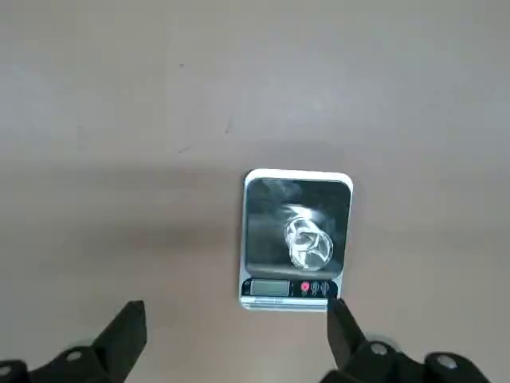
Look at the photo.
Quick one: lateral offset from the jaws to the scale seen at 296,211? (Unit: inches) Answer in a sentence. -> The lateral shift required before the jaws line up with the scale seen at 296,211 is 2.4 inches to the right.
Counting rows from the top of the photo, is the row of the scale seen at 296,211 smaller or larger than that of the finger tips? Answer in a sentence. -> The row number is smaller for the scale seen at 296,211.
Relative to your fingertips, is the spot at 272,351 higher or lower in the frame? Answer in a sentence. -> The spot at 272,351 is lower in the frame.
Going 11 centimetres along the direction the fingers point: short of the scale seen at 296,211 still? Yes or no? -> Yes
